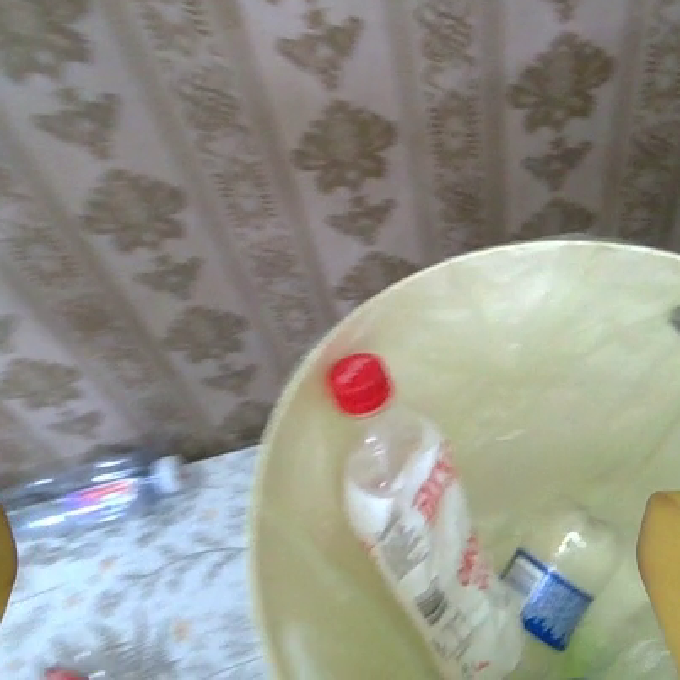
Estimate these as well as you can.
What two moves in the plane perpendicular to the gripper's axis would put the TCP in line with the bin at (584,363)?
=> 15.3 cm right; 13.2 cm down
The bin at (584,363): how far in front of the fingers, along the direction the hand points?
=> 25.0 cm
